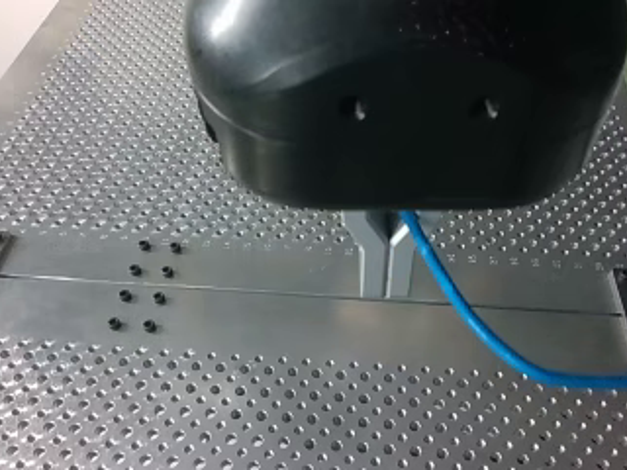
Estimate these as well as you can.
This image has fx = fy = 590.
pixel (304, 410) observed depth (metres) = 0.47
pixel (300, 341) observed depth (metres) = 0.51
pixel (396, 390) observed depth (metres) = 0.48
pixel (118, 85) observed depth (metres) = 0.76
